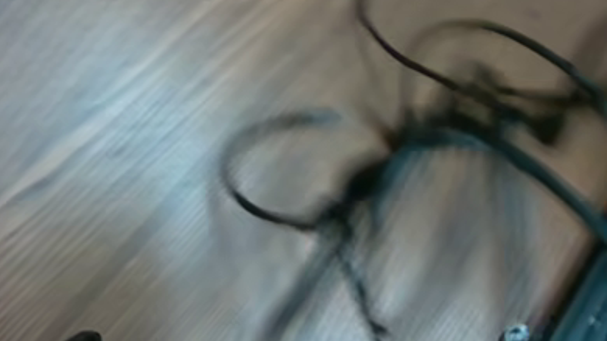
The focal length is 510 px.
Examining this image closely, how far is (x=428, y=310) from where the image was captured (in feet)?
1.26

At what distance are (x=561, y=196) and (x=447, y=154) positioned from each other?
11.9 centimetres

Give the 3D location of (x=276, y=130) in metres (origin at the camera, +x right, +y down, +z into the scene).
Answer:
(-0.019, -0.028, 0.357)

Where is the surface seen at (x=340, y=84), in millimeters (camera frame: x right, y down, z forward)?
(27, -63, 375)

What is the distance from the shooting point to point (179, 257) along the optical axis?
329mm

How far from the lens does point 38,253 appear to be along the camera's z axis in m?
0.30

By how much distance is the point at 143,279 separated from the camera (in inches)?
12.64

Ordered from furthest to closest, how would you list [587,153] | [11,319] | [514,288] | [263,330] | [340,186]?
[587,153] → [514,288] → [340,186] → [263,330] → [11,319]

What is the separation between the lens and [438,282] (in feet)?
1.28

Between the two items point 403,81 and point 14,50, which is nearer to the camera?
point 14,50

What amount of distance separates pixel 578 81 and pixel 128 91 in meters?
0.38

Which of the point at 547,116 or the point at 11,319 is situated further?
the point at 547,116

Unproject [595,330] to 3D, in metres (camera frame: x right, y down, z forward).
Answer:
(0.242, 0.133, 0.412)

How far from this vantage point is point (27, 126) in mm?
307

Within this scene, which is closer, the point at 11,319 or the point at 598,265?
the point at 11,319

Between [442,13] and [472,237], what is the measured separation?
182mm

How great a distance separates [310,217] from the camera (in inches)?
14.18

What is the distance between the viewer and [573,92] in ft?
1.47

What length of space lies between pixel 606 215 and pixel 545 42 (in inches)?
6.42

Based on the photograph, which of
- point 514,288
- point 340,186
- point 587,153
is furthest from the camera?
point 587,153

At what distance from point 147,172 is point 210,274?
0.08 metres

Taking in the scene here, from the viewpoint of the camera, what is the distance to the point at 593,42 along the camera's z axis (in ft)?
1.51

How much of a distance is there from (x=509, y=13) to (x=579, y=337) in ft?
0.90
